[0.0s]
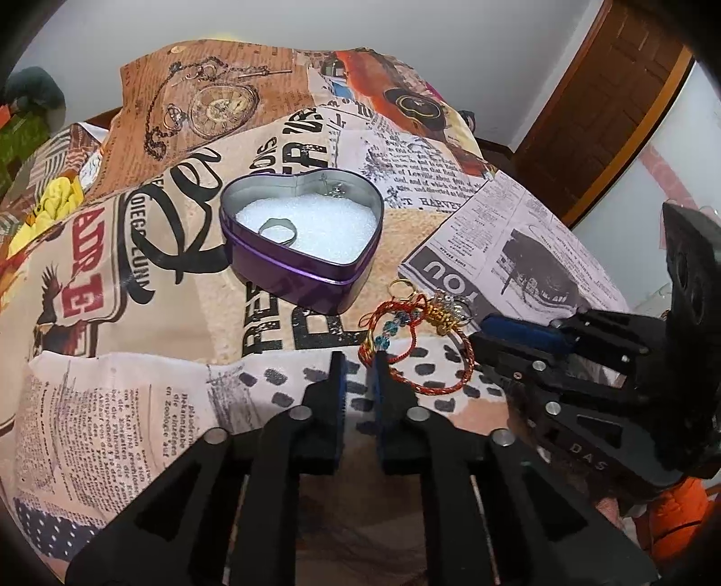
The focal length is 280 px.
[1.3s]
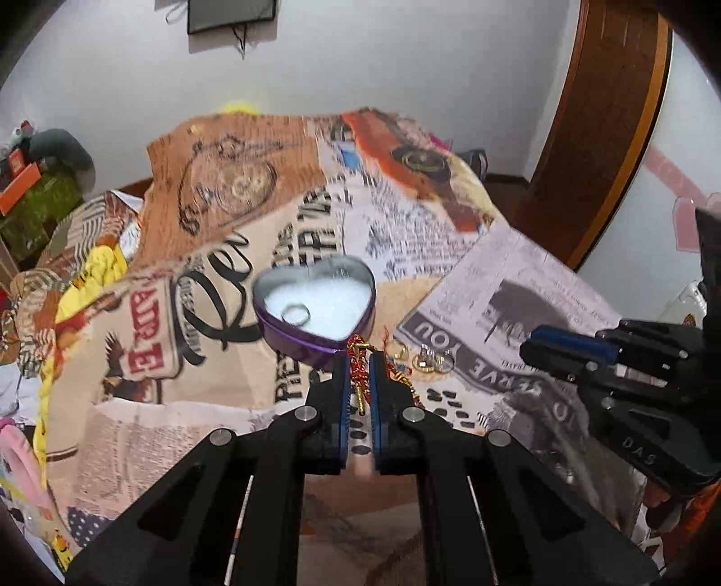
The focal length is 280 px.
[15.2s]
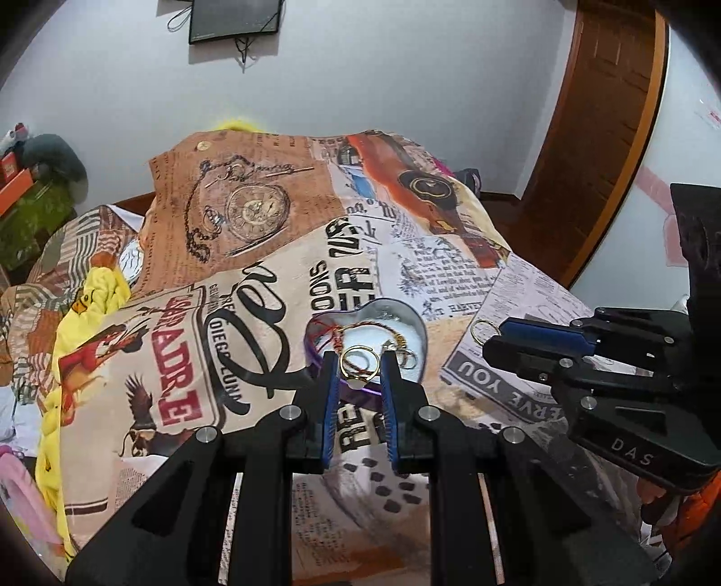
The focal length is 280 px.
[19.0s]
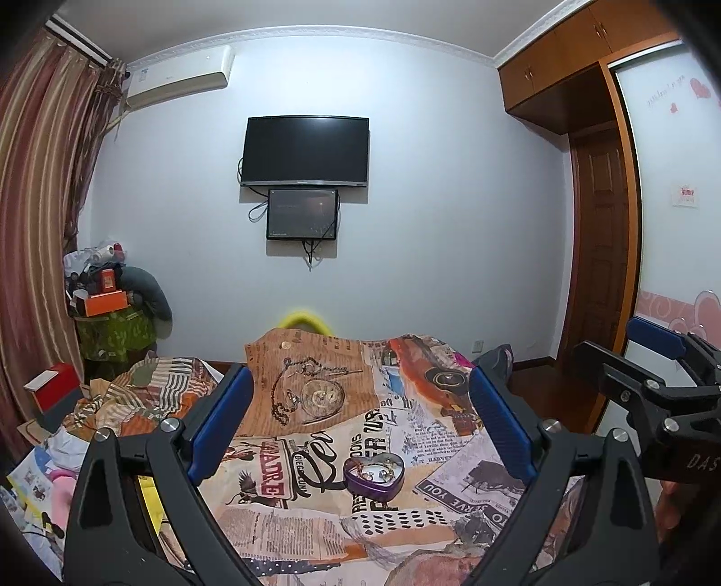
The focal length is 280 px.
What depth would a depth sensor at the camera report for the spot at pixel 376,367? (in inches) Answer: 34.0 inches.
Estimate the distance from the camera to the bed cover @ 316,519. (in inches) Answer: 11.3 inches.
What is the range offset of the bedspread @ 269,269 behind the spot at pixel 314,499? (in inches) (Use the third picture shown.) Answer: 7.2 inches.
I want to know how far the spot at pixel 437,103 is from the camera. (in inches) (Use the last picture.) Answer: 59.7 inches.
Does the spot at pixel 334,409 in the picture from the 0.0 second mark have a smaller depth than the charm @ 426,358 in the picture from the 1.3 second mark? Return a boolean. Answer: True
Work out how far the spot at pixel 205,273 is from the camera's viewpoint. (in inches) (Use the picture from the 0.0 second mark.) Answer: 6.2 inches.
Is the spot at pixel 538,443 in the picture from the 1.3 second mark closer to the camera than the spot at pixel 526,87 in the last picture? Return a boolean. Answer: True
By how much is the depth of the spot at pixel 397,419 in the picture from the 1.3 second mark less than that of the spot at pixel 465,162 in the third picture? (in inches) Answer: 61.9 inches.
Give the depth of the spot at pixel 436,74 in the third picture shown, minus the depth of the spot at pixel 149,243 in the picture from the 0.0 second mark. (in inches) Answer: 38.3 inches.
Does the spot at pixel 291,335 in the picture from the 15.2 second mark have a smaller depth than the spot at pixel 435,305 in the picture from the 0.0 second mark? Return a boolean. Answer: False
